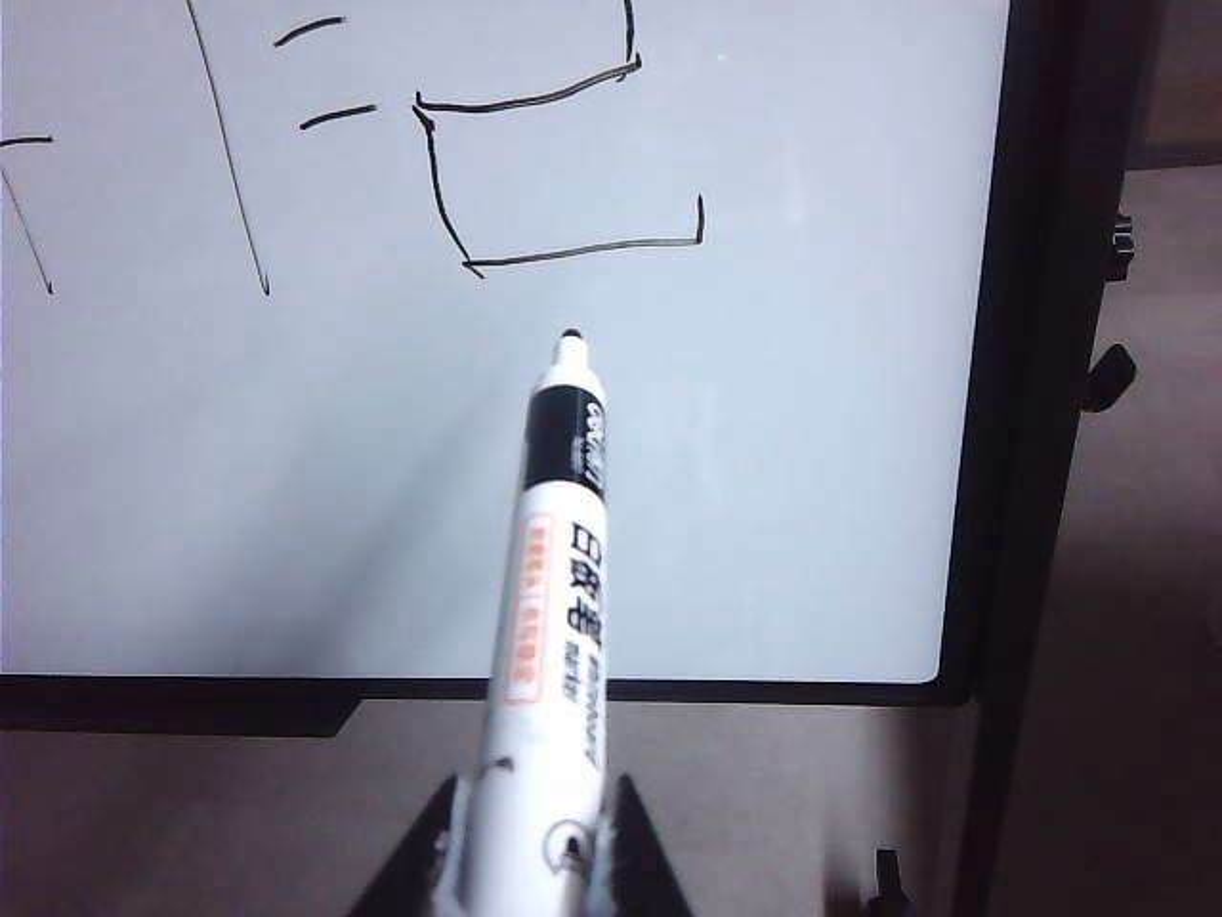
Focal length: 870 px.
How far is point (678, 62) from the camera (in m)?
0.29
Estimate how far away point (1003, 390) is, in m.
0.33
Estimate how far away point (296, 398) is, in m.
0.38
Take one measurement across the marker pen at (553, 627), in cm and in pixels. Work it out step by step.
True span ≈ 1.3 cm
Opposite edges: (500, 620), (602, 635)
Apparent span = √((602 - 500)² + (635 - 620)²) = 103 px
